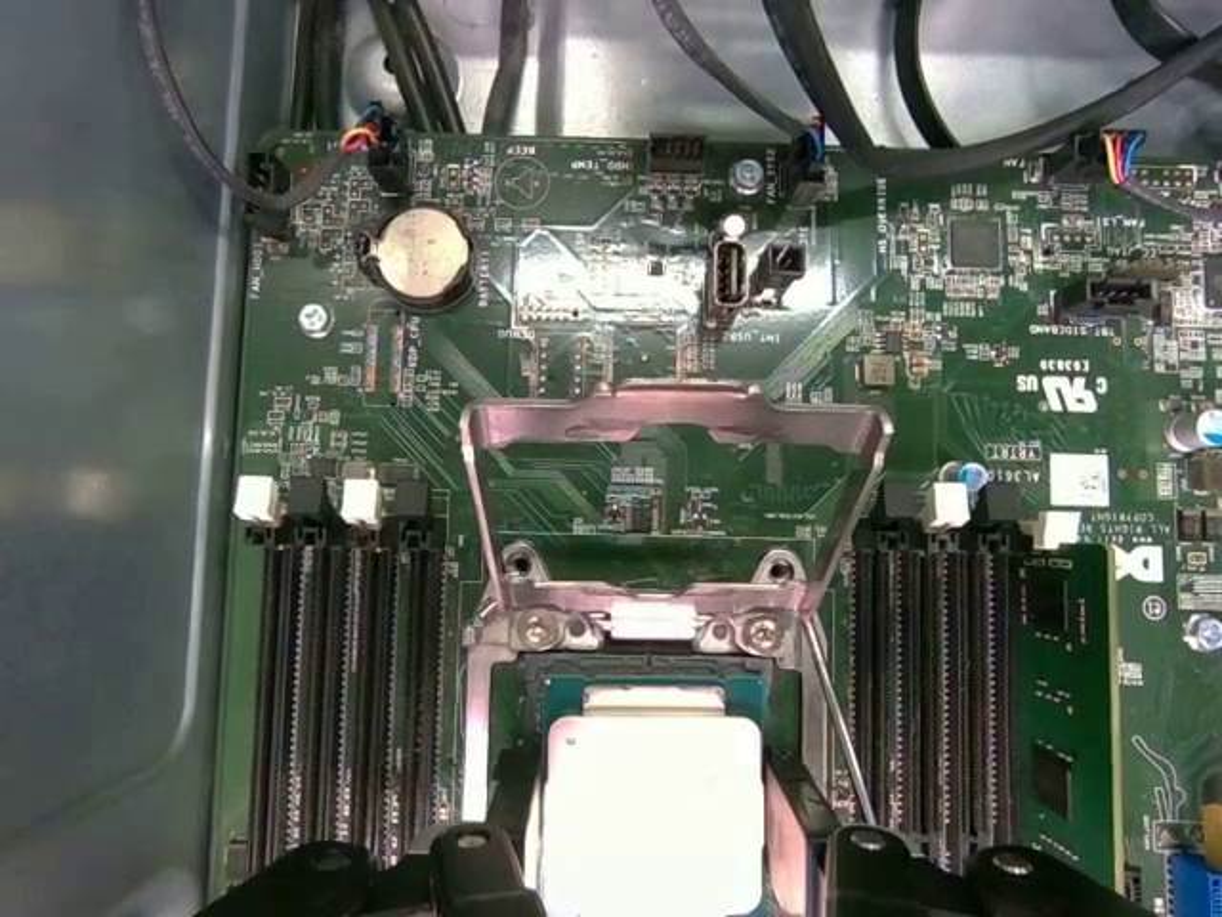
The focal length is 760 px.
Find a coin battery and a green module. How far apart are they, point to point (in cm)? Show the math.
Coin battery: pixel (422, 255), depth ≈ 16.2 cm
Green module: pixel (1060, 726), depth ≈ 14.1 cm
Gap across the image ≈ 15.6 cm
Depth gap = 16.2 − 14.1 = 2.1 cm
Total distance = √(gap across the image² + depth gap²) = √(15.6² + 2.1²) = 15.7 cm
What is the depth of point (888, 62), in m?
0.19
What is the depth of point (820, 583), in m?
0.16
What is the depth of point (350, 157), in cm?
17.0
